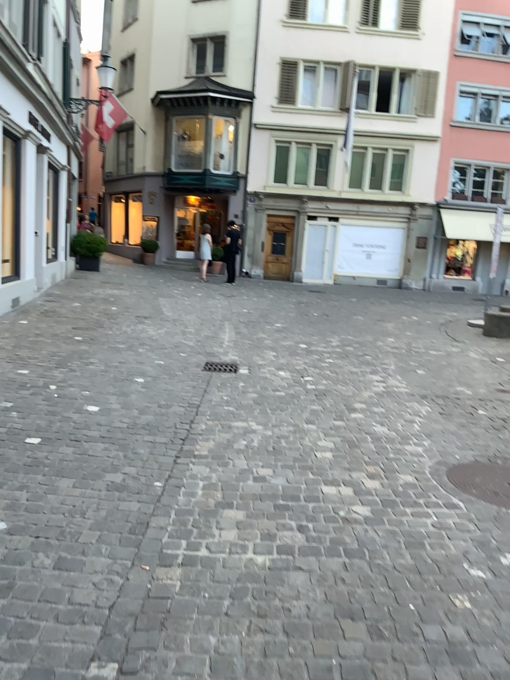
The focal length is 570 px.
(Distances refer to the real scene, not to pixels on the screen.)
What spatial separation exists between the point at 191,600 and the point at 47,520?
867mm

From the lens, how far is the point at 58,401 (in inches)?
168

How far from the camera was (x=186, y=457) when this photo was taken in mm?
3479

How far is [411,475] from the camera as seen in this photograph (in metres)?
3.41

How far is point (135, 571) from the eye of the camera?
2264 mm

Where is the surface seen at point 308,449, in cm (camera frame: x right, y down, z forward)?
(36, 77, 375)

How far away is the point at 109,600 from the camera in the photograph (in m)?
2.08

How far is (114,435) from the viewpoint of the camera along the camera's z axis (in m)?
3.71

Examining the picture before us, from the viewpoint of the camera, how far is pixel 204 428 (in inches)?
159

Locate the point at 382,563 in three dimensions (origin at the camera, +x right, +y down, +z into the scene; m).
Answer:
(0.55, 0.99, 2.44)

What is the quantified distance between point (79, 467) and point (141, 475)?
35 cm

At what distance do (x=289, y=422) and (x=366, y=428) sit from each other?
573 mm

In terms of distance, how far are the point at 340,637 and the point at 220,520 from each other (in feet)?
3.01

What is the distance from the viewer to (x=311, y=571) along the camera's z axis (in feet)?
7.71

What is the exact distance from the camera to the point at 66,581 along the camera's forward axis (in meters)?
2.16

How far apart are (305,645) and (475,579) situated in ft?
2.87

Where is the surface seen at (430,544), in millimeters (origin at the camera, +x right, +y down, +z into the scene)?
(814, 978, 2619)
